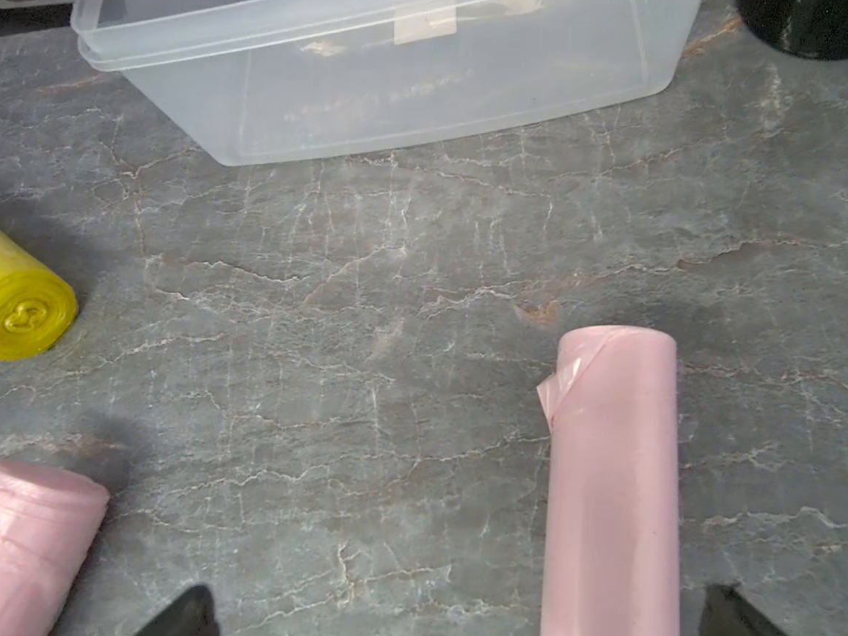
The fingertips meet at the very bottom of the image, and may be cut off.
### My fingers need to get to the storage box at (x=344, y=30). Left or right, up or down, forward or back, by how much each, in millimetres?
48mm to the left, then 104mm up, then 183mm forward

